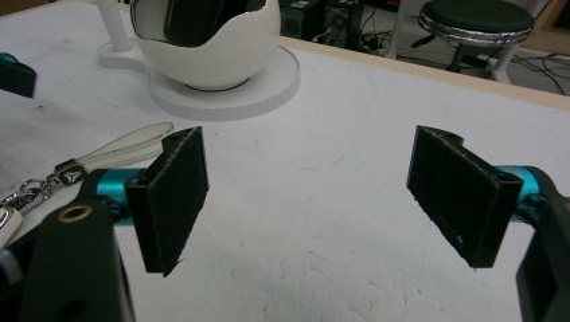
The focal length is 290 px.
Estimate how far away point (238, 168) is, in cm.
23.2
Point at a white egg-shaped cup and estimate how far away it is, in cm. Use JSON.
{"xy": [214, 66], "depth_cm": 24.6}
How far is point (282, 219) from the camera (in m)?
0.198
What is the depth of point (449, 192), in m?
0.089
